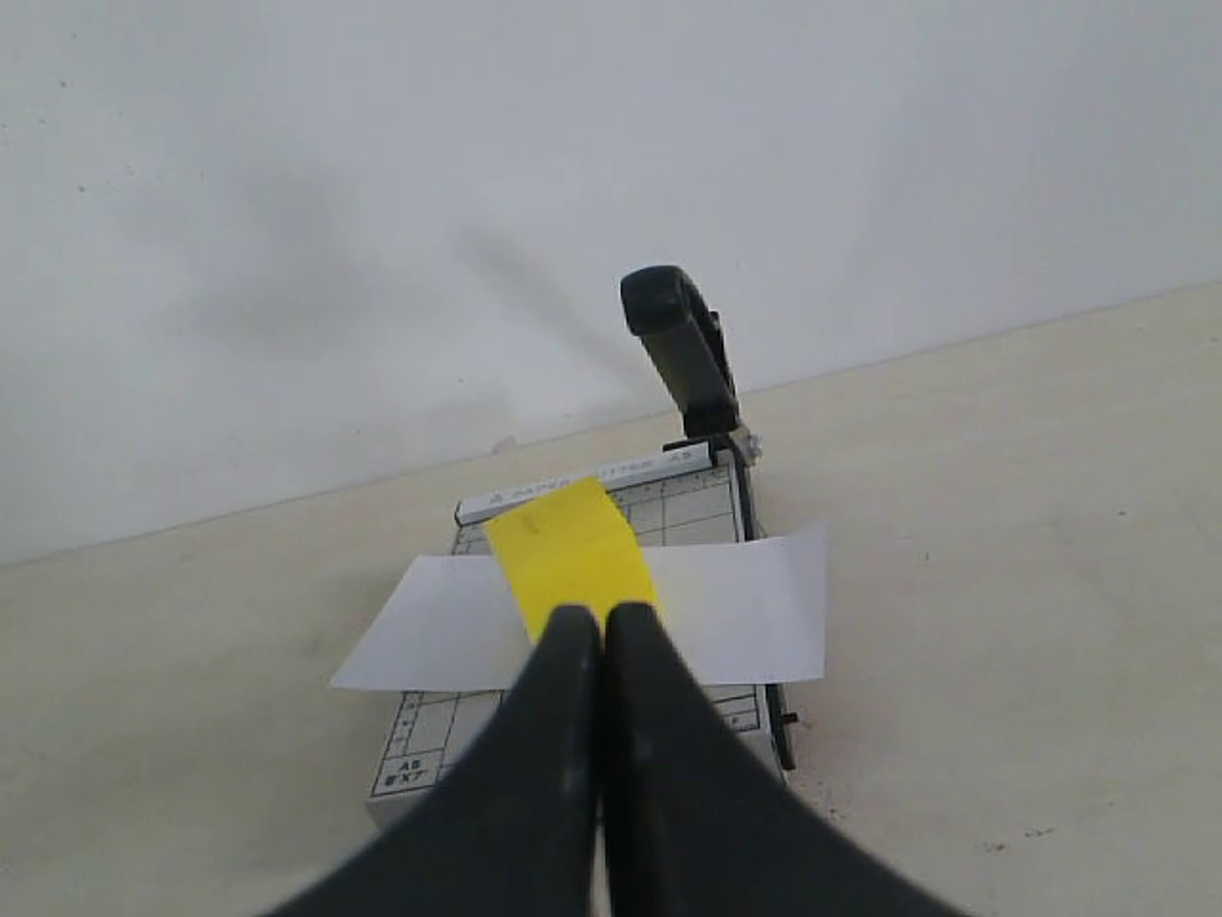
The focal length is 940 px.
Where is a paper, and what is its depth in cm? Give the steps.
Location: (566, 549)
Endpoints: (512, 592), (635, 540)
Apparent size = √((635 - 512)² + (592 - 540)²) = 134 px
True size ≈ 5.8 cm
Depth = focal length · true size / apparent size = 940 · 5.8 / 134 = 40.7 cm
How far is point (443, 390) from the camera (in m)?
0.713
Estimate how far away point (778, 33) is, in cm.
56.0
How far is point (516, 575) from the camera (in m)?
0.411
